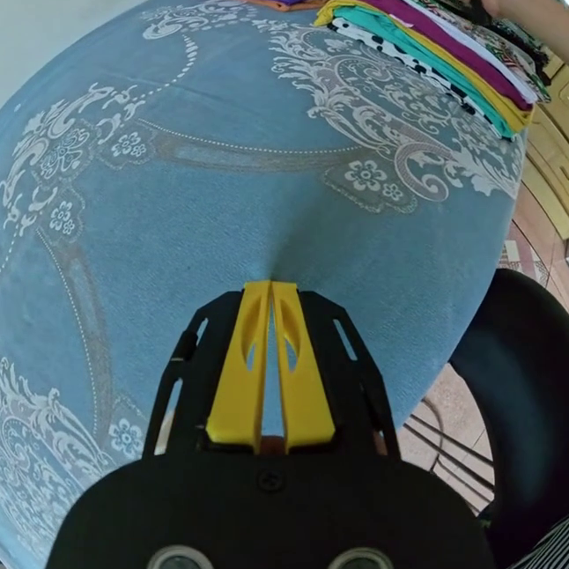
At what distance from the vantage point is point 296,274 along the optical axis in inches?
9.79

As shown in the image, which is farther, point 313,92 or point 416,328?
point 313,92

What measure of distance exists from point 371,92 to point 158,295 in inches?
16.86

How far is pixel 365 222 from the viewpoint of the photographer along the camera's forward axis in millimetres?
263

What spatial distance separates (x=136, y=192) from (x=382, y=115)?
14.19 inches

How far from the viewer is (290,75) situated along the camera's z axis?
1.029 feet

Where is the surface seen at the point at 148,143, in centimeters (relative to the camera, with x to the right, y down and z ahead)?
(-19.0, -20.2, 28.4)

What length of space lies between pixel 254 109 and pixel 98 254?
285 mm

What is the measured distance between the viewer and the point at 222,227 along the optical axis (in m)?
0.259

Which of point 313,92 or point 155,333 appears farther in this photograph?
point 313,92

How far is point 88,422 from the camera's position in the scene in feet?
0.694

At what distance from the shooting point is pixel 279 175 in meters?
0.274

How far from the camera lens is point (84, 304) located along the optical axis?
0.785ft

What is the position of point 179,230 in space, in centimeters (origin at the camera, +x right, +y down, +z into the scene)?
(-11.8, -6.2, 25.8)

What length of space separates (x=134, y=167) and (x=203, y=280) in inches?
7.79

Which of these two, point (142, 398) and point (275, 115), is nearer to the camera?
point (142, 398)

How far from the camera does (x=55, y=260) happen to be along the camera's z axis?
0.818 feet

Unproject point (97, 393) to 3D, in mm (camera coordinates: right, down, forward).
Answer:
(-218, 127, 220)

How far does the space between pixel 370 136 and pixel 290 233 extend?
187 millimetres

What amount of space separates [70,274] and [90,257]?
0.133 ft

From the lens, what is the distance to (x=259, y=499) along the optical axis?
41mm
